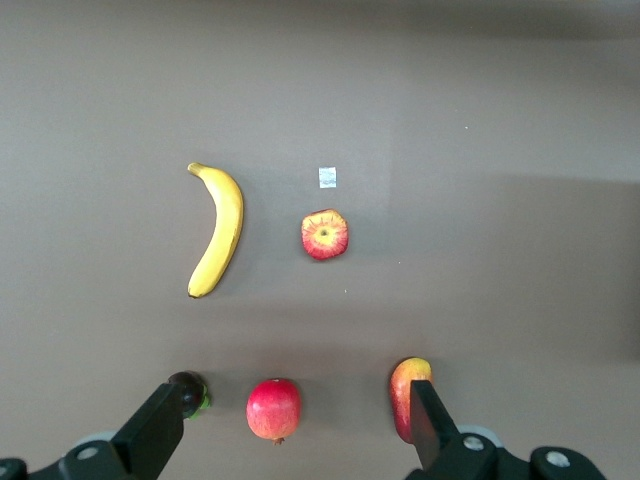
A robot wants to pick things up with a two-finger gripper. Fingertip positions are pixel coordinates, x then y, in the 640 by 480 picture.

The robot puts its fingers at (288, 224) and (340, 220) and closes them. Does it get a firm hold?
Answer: No

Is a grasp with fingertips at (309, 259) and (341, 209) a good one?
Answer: Yes

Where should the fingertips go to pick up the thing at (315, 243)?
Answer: [[300, 254], [349, 216]]

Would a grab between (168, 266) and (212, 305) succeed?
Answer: No

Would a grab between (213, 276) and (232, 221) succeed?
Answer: No

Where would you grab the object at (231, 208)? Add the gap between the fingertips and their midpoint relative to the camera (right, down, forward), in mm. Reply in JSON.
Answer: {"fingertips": [[209, 231], [250, 231]], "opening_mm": 58, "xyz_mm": [-134, -19, 558]}

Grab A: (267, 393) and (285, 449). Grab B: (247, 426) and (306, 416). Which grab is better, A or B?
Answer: B

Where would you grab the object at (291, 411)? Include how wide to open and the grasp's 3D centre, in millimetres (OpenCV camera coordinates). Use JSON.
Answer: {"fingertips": [[242, 403], [305, 417]], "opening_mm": 90, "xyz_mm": [-69, 233, 539]}

